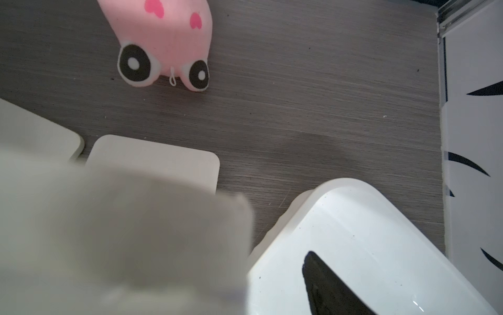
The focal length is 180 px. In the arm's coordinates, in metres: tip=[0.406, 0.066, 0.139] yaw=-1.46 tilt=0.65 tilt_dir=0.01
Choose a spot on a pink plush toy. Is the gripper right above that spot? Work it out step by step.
Pink plush toy: pixel (163, 30)
Going straight down, the gripper lands at: (235, 223)
Error right in the picture ≈ -0.070 m
Error up in the picture ≈ 0.168 m
Picture right, in the arm's axes = (cos(yaw), sin(yaw)) = (cos(-1.46), sin(-1.46)) = (0.111, -0.994)
Picture up, in the arm's axes = (-sin(yaw), cos(yaw)) = (0.994, 0.111)
Move = error right × picture right + error up × picture up = -0.070 × (0.111, -0.994) + 0.168 × (0.994, 0.111) = (0.159, 0.088) m
Goal = tip + move = (0.406, 0.066) + (0.159, 0.088) = (0.565, 0.154) m
Distance to move = √(0.159² + 0.088²) = 0.182 m
Lined up (within 0.02 m)? 0.182 ≥ 0.02, so no
